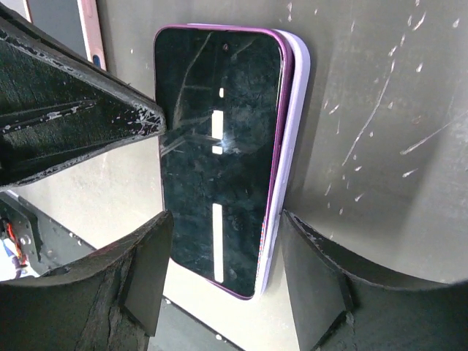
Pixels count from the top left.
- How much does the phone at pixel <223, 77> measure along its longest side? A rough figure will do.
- 0.14 m
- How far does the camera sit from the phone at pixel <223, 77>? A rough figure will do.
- 0.13 m
